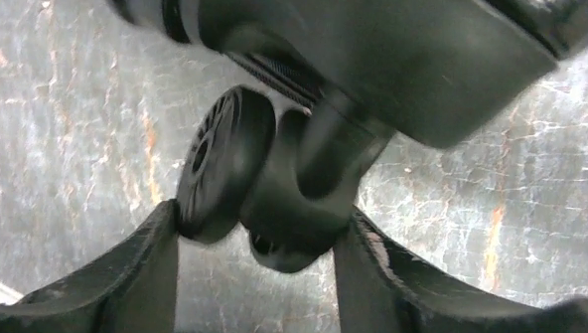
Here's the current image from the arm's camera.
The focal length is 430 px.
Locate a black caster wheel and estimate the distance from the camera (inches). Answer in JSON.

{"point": [220, 165], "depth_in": 4.5}

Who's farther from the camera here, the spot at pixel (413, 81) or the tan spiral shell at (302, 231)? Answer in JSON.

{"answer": null}

